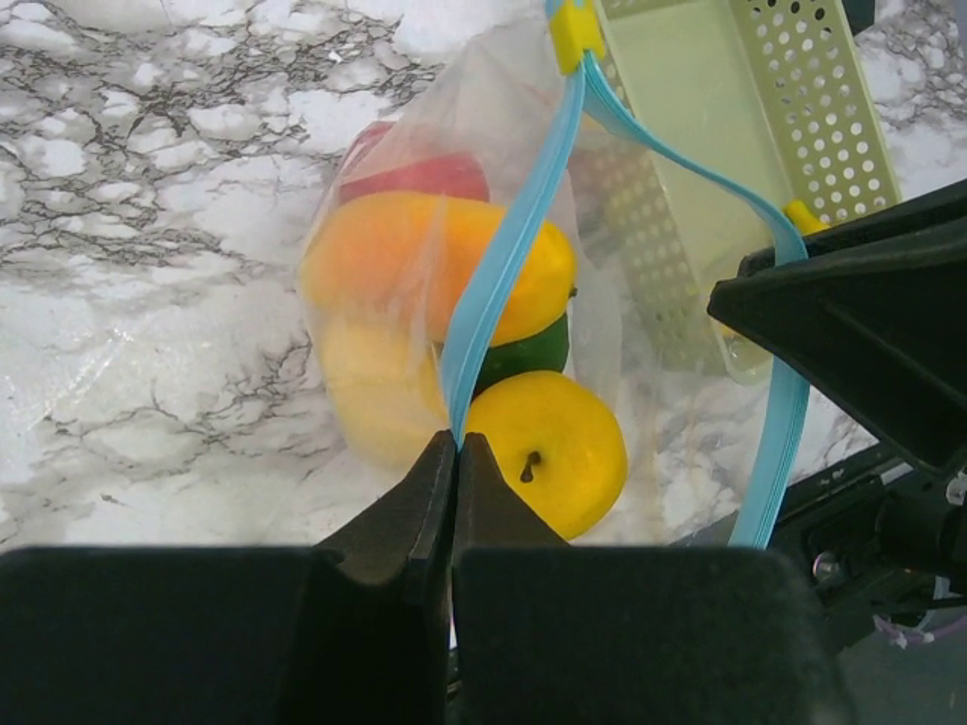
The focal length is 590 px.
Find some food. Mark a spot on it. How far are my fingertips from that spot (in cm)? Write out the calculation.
Where the fingertips would meet: at (461, 445), depth: about 14.9 cm
Food: at (549, 441), depth: about 24.7 cm
Forward = object depth - fingertip depth = 24.7 - 14.9 = 9.8 cm
Right of the fingertips: about 3.2 cm
Down from the fingertips: about 1.1 cm
Total distance = sqrt(forward^2 + right^2 + down^2) = sqrt(9.8^2 + 3.2^2 + 1.1^2) = 10.4 cm
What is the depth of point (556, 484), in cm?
24.2
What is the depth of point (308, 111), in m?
0.377
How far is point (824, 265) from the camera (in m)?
0.161
